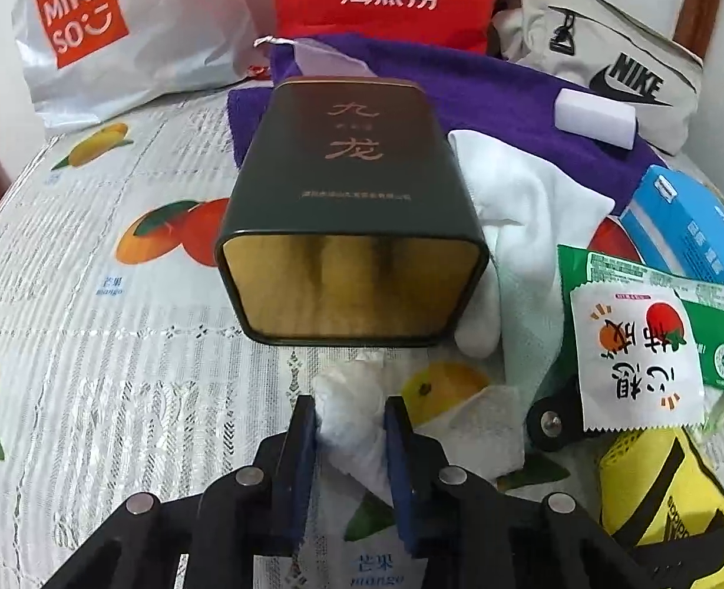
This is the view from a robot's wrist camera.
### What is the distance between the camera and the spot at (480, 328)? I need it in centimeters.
~13.0 centimeters.

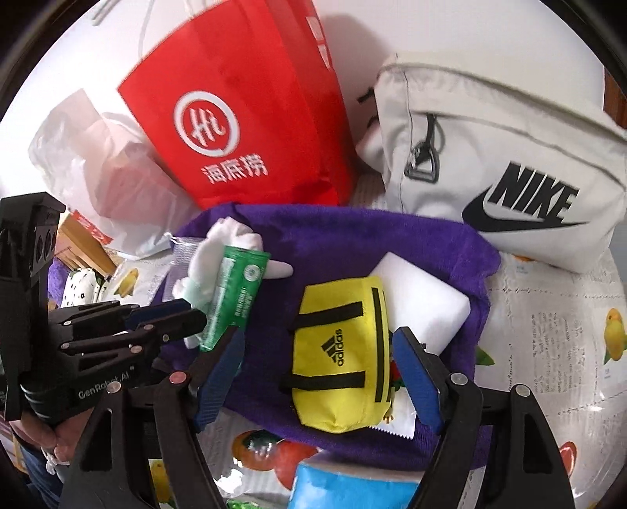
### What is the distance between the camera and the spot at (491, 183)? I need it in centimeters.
~15.4 centimeters.

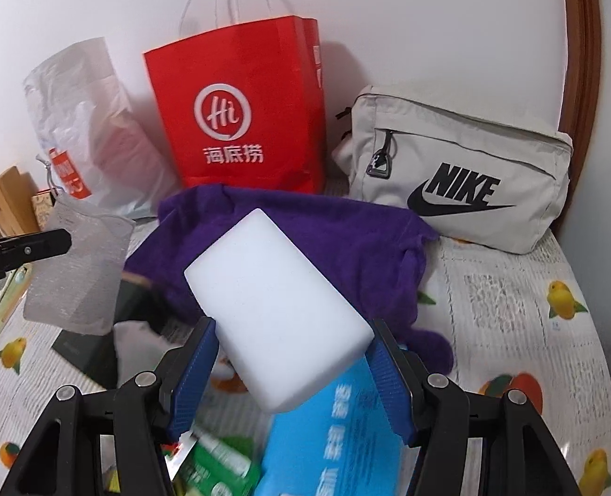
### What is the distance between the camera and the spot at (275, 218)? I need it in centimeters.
~40.6 centimeters.

